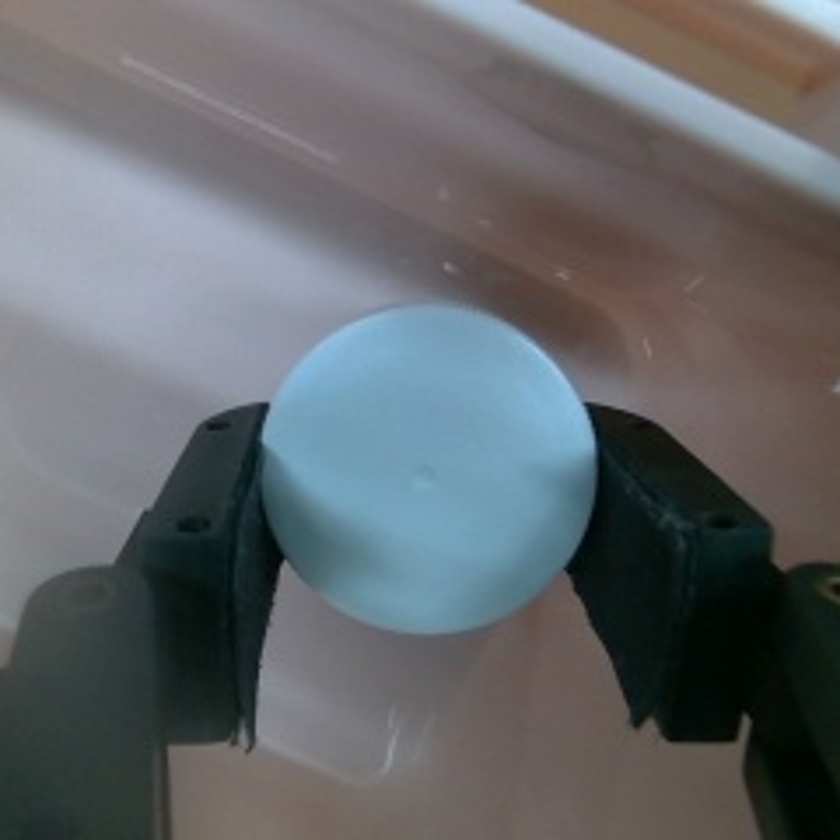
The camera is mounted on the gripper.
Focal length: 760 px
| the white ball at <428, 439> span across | 4.0cm. |
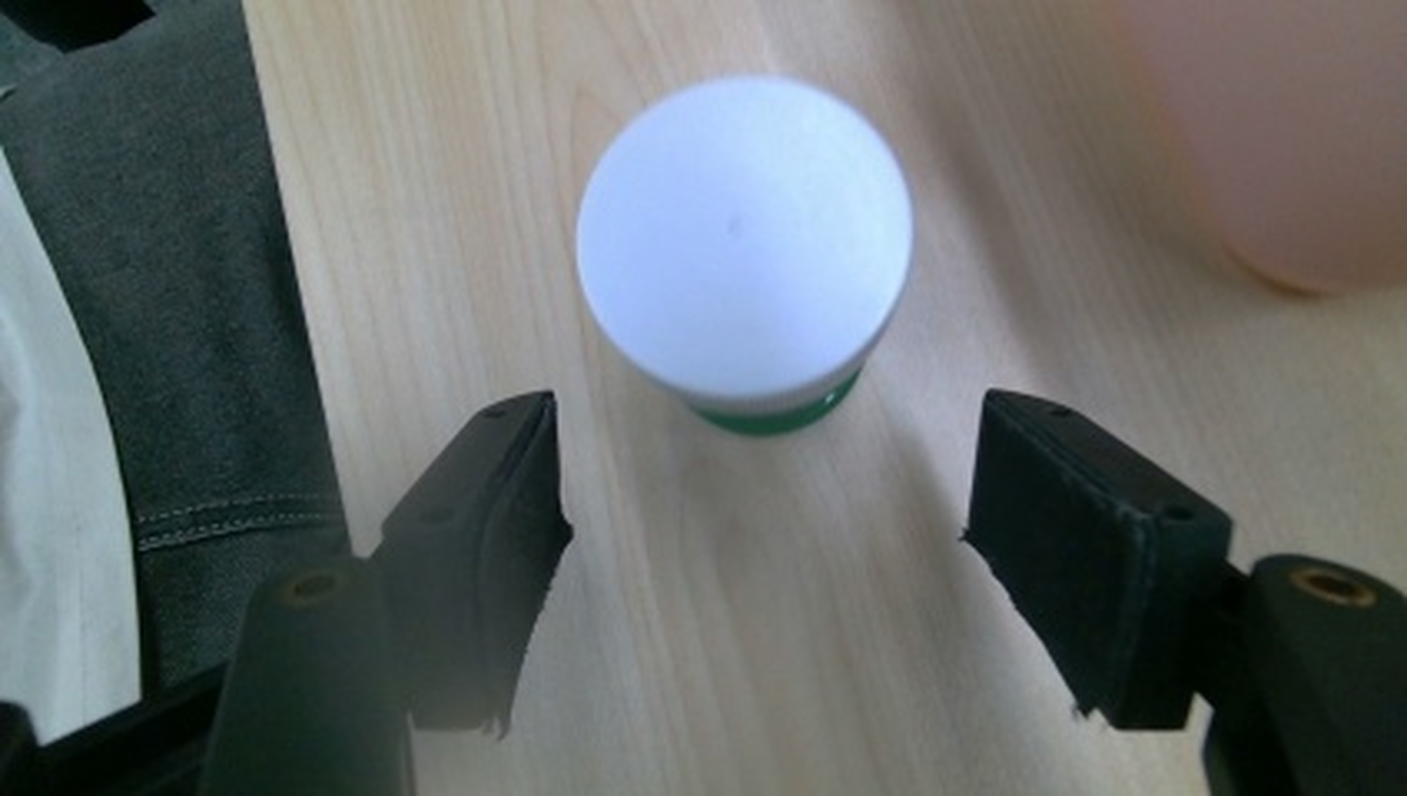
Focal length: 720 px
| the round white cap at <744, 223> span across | 3.9cm. |
